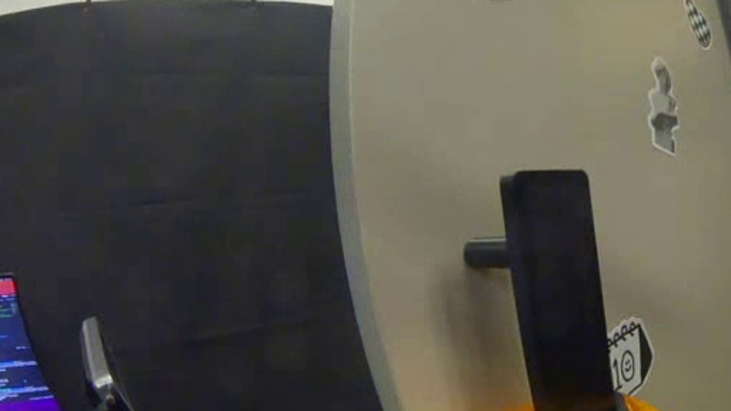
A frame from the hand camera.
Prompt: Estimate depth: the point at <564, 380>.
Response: Roughly 99 mm.

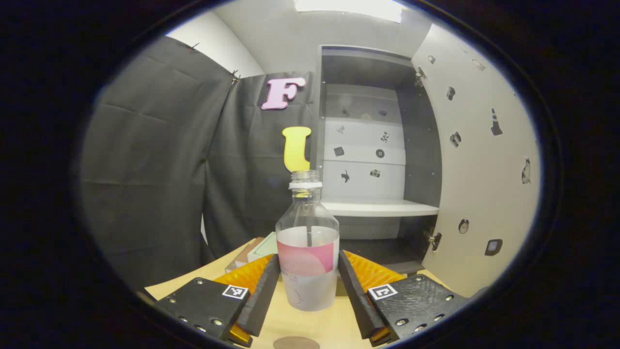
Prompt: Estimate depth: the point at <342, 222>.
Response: Roughly 600 mm.

